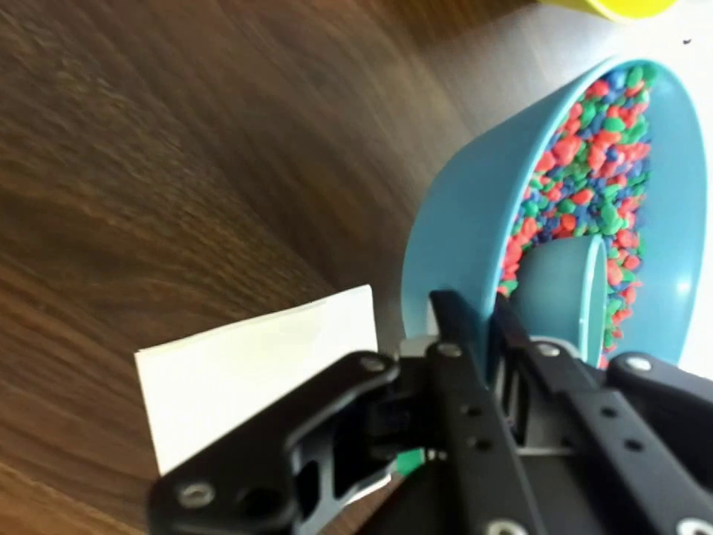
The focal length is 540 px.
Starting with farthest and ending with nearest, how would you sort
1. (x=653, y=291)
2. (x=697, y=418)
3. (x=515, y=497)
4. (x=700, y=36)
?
(x=700, y=36) > (x=653, y=291) > (x=697, y=418) > (x=515, y=497)

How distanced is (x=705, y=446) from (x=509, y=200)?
2.86 inches

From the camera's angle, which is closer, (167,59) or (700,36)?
(167,59)

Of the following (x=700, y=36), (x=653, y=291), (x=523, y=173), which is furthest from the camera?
(x=700, y=36)

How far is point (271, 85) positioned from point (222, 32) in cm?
3.0

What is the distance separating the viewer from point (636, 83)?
0.666 feet

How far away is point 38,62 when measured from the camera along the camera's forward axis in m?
0.202

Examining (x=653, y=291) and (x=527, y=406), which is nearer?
(x=527, y=406)

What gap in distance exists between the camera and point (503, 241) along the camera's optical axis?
14.7 cm

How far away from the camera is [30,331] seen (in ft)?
0.697

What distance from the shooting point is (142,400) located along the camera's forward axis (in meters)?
0.240

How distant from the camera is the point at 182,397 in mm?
249

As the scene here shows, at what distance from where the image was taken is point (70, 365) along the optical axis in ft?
0.729

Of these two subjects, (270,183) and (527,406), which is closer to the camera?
(527,406)

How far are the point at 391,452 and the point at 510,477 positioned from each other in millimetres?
48

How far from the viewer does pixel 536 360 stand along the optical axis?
123mm

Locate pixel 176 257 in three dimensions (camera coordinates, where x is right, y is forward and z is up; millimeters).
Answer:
(-78, 238, 4)

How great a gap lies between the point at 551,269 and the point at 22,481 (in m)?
0.225

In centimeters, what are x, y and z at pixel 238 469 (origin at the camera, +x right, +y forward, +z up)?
(-1.9, 8.9, -3.3)

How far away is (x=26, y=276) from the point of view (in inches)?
8.23

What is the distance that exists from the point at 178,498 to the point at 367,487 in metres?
0.048

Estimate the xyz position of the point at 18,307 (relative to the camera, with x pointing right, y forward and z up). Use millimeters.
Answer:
(-128, 209, -15)
